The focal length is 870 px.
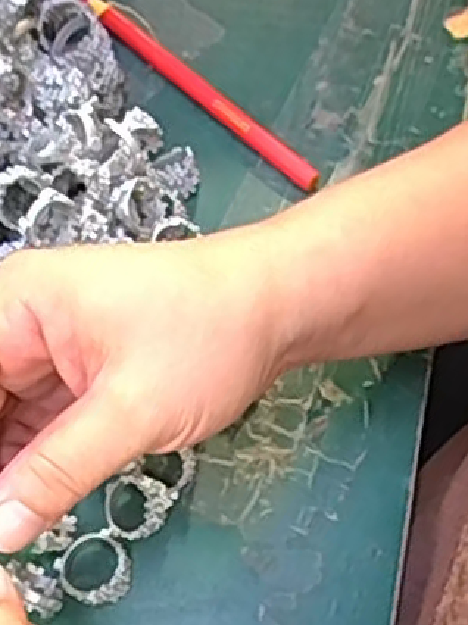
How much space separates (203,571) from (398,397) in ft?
0.325

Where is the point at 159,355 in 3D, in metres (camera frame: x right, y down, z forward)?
(-0.019, 0.011, 0.221)

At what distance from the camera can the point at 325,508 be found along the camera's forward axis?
313 millimetres

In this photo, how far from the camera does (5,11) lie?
34.1 centimetres

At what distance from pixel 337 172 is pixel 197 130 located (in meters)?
0.063

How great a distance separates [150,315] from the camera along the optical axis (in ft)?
0.734

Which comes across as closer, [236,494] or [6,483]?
[6,483]

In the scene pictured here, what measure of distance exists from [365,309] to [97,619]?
0.470 feet

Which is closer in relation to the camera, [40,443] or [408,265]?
[40,443]

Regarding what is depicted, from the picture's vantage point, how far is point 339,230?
0.823ft

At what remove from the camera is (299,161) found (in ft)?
1.208

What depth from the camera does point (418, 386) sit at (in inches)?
13.11

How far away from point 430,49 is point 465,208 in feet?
0.519

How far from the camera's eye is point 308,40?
1.329ft

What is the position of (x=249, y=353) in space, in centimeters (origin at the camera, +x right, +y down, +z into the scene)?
(0.4, 1.1, 23.3)

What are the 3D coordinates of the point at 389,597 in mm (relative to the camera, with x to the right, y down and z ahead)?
(55, 101, 299)

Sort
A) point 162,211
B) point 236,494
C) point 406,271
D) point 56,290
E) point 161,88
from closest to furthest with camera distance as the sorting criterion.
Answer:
point 56,290 < point 406,271 < point 236,494 < point 162,211 < point 161,88

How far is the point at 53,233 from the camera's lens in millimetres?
334

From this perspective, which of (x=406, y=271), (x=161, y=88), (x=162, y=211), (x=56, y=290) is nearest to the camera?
(x=56, y=290)

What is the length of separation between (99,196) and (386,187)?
4.64 inches

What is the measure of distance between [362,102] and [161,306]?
20.1cm

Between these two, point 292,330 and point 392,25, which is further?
point 392,25

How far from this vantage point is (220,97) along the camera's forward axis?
38.1 cm
